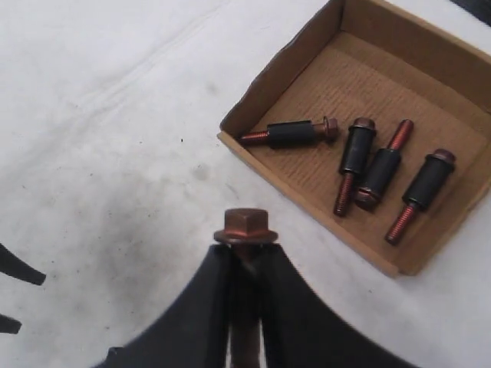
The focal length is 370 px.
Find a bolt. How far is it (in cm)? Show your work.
Pixel: (295, 133)
Edges: (239, 139), (337, 128)
Size in the image = √((337 - 239)² + (139 - 128)²) = 99 px
Actual size ≈ 7.3 cm
Distance = focal length × actual size / size in the image = 370 × 7.3 / 99 = 27.3 cm
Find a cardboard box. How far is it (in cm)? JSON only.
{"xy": [364, 59], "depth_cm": 30.5}
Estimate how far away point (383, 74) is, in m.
0.299
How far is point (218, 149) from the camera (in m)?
0.305
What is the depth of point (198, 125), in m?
0.314
